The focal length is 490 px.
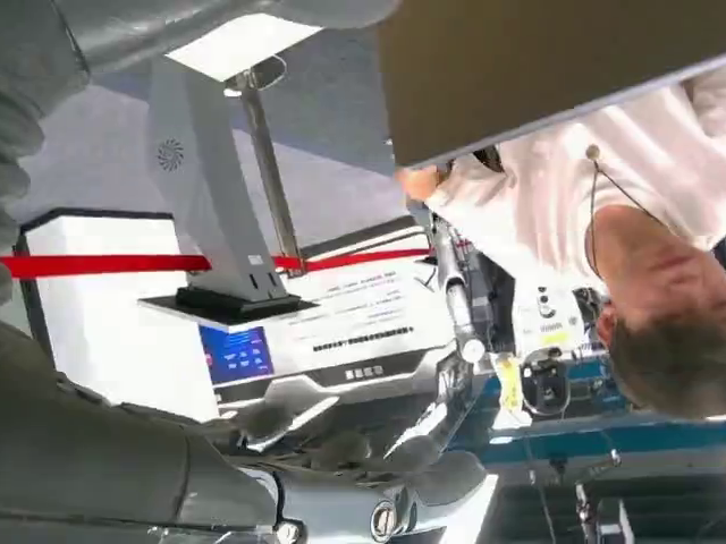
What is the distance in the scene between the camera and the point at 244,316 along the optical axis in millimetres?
1243

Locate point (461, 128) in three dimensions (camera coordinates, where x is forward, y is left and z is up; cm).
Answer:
(18.6, -3.7, 5.4)

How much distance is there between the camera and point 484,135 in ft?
0.595

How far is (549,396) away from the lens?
2060 mm

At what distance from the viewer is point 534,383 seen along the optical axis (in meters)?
2.060

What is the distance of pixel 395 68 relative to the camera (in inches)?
8.11

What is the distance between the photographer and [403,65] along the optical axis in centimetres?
20.4

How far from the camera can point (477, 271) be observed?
1.992m

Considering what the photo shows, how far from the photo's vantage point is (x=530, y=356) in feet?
6.396

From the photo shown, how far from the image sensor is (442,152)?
188 millimetres

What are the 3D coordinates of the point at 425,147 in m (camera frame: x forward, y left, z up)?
(0.191, -0.024, 0.048)
